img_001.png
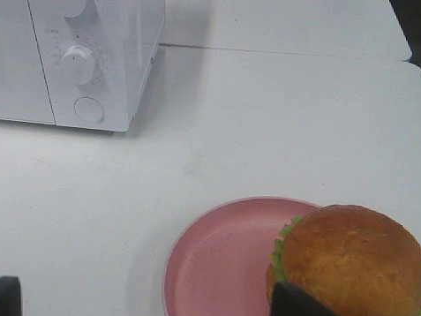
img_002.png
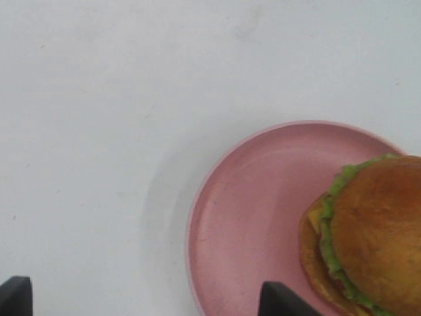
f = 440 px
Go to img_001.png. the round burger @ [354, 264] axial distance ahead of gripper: 15.9 cm
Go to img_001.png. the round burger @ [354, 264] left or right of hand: right
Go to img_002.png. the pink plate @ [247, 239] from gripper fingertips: 22.5 cm
